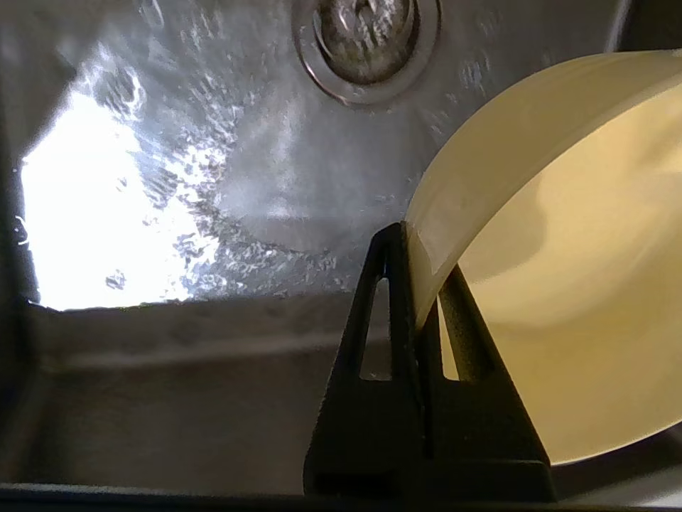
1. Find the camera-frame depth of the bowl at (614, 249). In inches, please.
6.4 in
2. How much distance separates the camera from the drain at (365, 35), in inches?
13.9 in
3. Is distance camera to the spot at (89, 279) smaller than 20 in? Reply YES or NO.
YES
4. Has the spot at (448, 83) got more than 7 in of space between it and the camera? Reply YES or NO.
YES
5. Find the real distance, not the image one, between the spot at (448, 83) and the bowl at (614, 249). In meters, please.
0.263 m
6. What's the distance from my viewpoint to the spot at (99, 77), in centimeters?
30.7 cm
